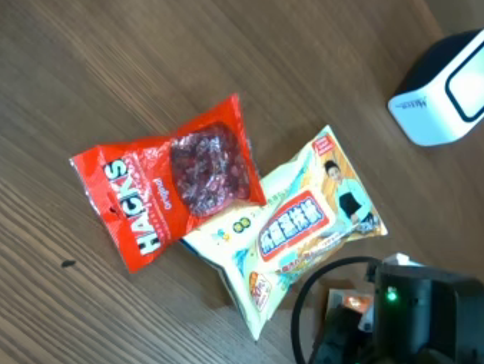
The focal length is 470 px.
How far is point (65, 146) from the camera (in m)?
0.401
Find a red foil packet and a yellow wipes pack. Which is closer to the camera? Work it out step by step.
Red foil packet: pixel (159, 181), depth ≈ 40.8 cm
Yellow wipes pack: pixel (265, 244), depth ≈ 47.1 cm
Compare the depths: 40.8 < 47.1
Closer to the camera: red foil packet
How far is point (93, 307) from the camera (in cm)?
42.5
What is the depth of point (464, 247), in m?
0.662
